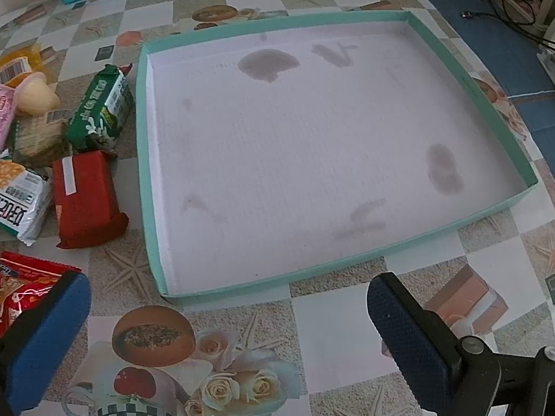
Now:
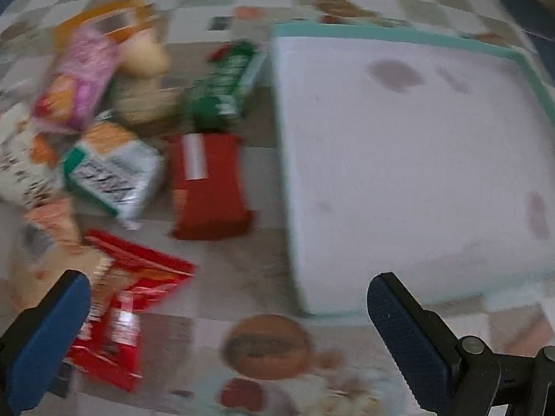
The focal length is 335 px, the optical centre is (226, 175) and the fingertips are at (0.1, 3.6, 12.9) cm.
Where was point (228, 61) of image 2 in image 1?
[92, 86]
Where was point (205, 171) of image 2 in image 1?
[75, 186]
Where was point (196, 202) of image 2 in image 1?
[70, 214]
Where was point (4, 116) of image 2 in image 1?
out of view
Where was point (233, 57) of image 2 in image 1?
[96, 82]
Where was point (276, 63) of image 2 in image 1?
[141, 79]
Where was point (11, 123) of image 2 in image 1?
out of view
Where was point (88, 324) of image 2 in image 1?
out of view
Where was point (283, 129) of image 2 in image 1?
[144, 139]
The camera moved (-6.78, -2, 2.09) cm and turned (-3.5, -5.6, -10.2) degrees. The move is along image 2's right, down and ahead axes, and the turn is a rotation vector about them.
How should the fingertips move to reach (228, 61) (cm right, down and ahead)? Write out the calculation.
Match in image 1: (92, 86)
Lens distortion: too large to triangulate
Estimated depth ≈ 23.2 cm
Right of the camera ≈ 0.1 cm
Down from the camera ≈ -8.3 cm
From the fingertips = (right, down, depth) - fingertips = (0.1, -8.3, 23.2) - (0.1, 3.6, 12.9) = (0.0, -11.9, 10.3) cm
Would the fingertips close on that exact spot? no
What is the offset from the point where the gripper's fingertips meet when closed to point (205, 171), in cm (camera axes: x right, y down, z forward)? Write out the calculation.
Match in image 1: (75, 186)
Lens distortion: too large to triangulate
Estimated depth ≈ 20.6 cm
Right of the camera = (x - centre x) * depth / focal length = (205 - 226) * 20.6 / 335 = -1.3 cm
Down from the camera = (y - centre y) * depth / focal length = (171 - 175) * 20.6 / 335 = -0.2 cm
From the fingertips = (right, down, depth) - fingertips = (-1.3, -0.2, 20.6) - (0.1, 3.6, 12.9) = (-1.4, -3.8, 7.7) cm
Would the fingertips close on that exact spot? no
